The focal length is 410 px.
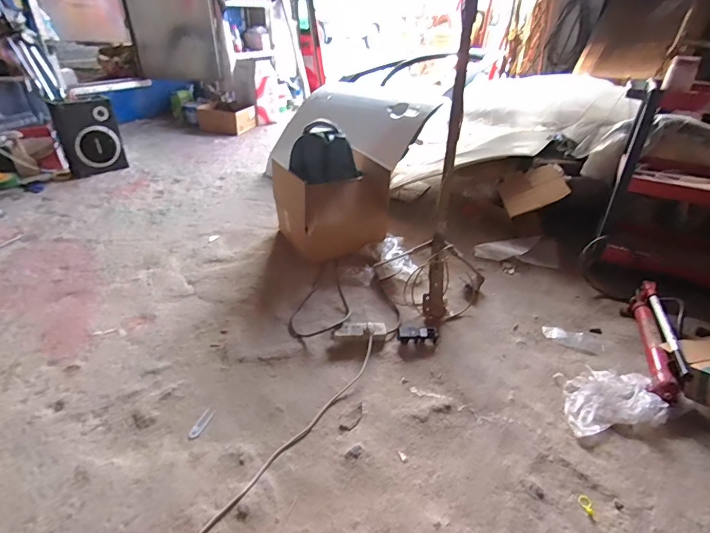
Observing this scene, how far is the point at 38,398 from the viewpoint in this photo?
3.535 feet

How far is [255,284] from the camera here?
1499 mm

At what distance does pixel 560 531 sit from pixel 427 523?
27.7 cm

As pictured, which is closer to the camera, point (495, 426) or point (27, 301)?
point (495, 426)

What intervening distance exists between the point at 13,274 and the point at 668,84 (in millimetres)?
2336

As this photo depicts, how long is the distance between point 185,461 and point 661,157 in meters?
2.098

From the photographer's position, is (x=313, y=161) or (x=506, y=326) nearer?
(x=506, y=326)

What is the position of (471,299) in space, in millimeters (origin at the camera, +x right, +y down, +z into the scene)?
(438, 123, 1486)

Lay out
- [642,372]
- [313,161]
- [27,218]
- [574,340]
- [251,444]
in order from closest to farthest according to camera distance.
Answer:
[251,444]
[642,372]
[574,340]
[313,161]
[27,218]

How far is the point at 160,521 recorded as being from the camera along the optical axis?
33.08 inches

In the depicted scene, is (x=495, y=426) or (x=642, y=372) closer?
(x=495, y=426)

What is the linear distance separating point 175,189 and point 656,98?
2173 millimetres

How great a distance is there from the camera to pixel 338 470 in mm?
938

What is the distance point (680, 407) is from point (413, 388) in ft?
2.444

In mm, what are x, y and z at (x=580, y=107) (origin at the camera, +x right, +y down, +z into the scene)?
(1227, -863, 2107)

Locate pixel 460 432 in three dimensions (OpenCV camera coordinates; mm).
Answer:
(272, 425, 1020)

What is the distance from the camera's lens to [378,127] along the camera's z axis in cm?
213.2

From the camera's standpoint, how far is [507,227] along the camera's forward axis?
1.920 metres

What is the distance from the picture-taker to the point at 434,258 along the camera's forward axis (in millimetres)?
1363

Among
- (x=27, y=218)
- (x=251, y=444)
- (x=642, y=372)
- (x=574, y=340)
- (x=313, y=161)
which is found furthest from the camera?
(x=27, y=218)

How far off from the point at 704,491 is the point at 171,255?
179.3 cm

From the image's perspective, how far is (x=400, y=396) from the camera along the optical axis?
3.626ft

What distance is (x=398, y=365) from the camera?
1208 millimetres
